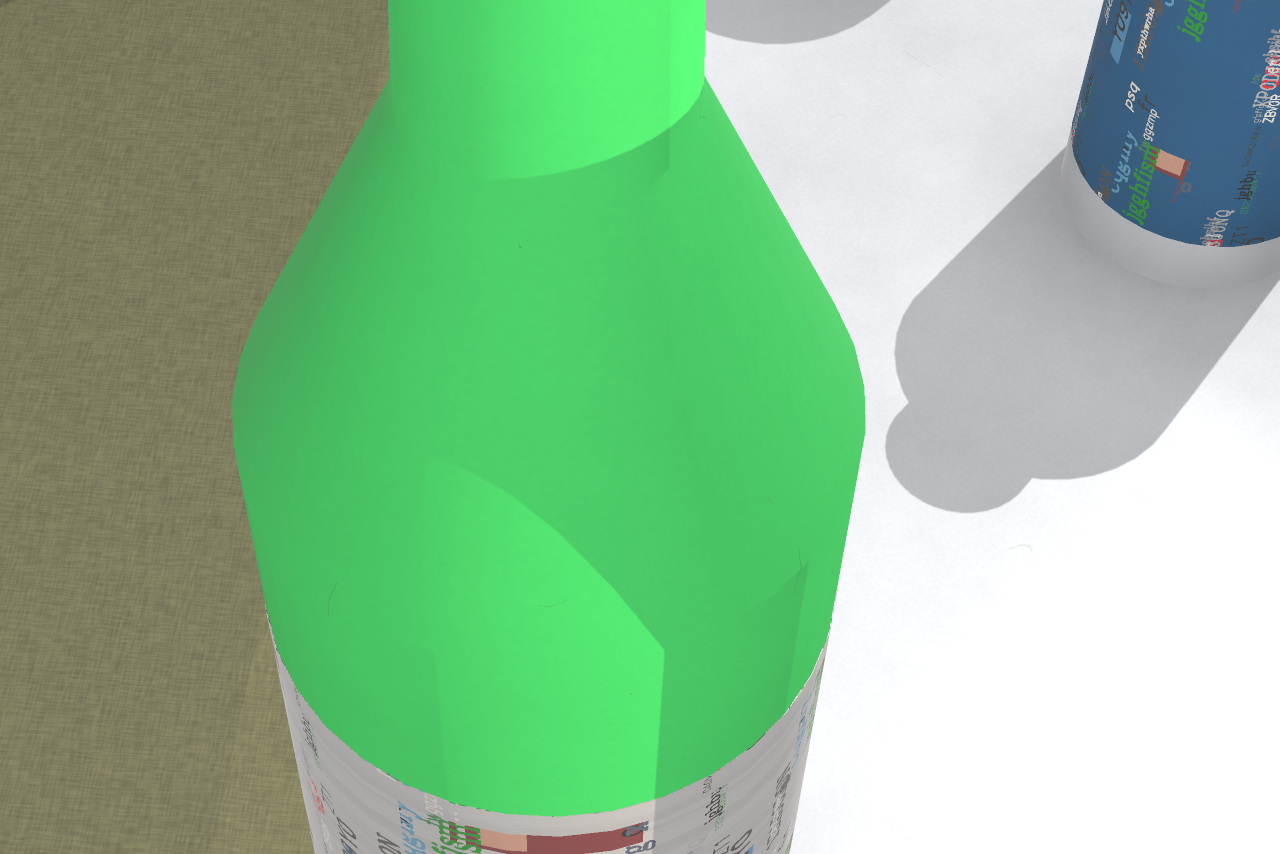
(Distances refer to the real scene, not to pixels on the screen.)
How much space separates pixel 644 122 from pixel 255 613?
132.9cm

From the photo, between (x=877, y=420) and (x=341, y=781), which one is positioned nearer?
(x=341, y=781)

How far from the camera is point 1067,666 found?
0.47 m

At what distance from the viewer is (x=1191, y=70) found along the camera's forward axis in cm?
47.9

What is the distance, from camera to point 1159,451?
501mm

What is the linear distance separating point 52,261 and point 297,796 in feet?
1.61

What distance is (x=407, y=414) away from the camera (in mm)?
239

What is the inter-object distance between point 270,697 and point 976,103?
1002mm

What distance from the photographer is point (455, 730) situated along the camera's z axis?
0.870 ft

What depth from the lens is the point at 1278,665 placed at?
1.541 feet

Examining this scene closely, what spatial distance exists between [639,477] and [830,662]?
234 millimetres

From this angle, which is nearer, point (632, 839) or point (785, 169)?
point (632, 839)

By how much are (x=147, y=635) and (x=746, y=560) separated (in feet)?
4.26

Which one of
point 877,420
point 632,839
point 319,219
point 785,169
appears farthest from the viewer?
point 785,169

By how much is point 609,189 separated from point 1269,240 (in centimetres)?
33.1

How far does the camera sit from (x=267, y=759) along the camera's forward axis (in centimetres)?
144.9

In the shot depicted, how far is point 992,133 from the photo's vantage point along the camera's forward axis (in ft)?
1.83

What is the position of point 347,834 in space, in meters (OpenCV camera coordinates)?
(-0.040, 0.055, 0.310)

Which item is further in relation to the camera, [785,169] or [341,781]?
[785,169]

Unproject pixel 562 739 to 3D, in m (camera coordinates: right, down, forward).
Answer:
(-0.009, 0.036, 0.264)

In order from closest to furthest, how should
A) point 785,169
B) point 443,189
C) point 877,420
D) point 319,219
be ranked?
point 443,189, point 319,219, point 877,420, point 785,169

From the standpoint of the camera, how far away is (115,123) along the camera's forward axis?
1.77m

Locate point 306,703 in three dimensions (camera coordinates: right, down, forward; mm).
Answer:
(-42, 35, 288)
